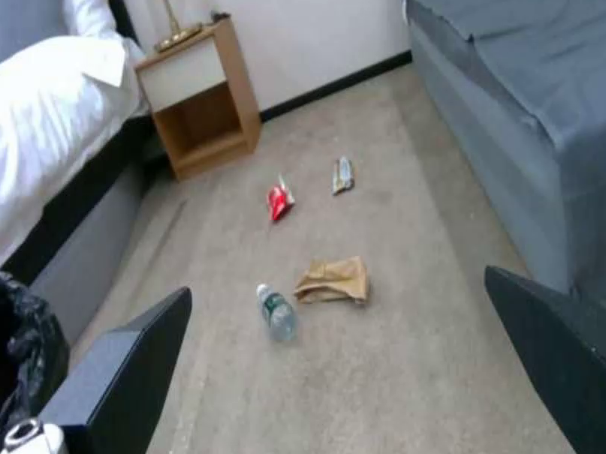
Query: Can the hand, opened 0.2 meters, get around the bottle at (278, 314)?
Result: Yes
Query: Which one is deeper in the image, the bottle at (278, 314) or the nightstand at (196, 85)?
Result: The nightstand
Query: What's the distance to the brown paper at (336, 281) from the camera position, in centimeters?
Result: Around 85 centimeters
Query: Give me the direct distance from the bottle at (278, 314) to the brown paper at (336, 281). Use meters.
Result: Around 0.14 meters
